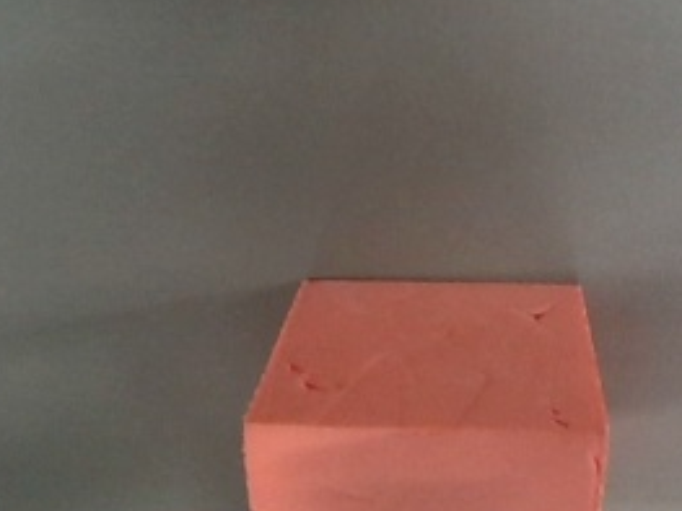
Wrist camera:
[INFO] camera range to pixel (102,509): 26.4 cm
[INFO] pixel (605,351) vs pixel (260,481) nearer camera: Pixel (260,481)
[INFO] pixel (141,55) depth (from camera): 21.2 cm
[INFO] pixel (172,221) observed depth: 22.8 cm
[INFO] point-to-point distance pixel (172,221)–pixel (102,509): 8.2 cm
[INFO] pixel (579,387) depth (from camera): 18.2 cm
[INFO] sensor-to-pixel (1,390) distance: 25.2 cm
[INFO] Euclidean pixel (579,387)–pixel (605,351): 4.7 cm
